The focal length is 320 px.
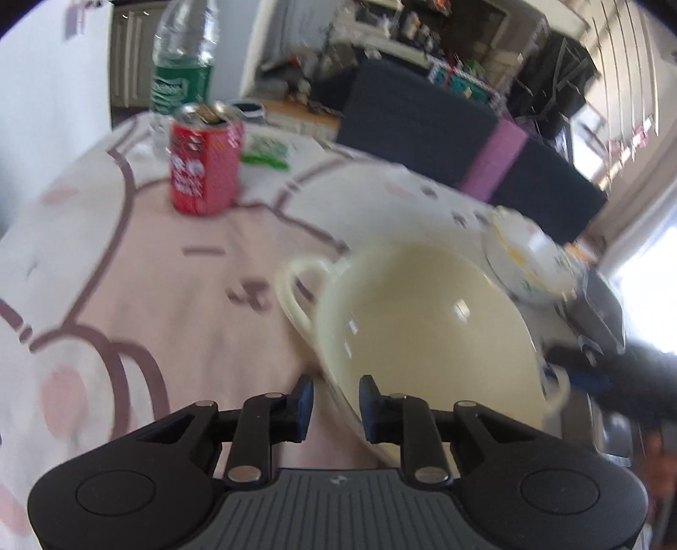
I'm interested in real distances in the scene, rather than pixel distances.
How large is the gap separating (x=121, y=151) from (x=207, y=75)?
15.0 centimetres

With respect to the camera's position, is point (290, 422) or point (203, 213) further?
point (203, 213)

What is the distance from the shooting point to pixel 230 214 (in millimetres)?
277

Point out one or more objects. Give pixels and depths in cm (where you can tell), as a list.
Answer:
- water bottle (182, 64)
- pink patterned tablecloth (148, 275): 21.6 cm
- red can (203, 161): 21.8 cm
- blurred flowered bowl (529, 262)
- dark chair (423, 127): 69.7 cm
- cream two-handled bowl (423, 322): 23.2 cm

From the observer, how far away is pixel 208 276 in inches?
9.17

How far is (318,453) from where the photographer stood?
183 millimetres

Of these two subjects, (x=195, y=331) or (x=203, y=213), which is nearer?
(x=195, y=331)

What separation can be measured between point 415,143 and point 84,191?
0.756m

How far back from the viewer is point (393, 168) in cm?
42.6

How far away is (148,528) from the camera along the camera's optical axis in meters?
0.039

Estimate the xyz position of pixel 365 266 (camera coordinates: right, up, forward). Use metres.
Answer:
(0.019, 0.029, 0.213)

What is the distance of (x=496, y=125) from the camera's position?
0.665 meters

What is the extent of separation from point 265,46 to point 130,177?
2.032 metres

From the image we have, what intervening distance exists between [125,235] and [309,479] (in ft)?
0.878

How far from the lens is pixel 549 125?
1.344m

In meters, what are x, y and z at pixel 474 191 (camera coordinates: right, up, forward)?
(0.498, 0.426, 1.010)

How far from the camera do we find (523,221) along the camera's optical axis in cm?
39.3
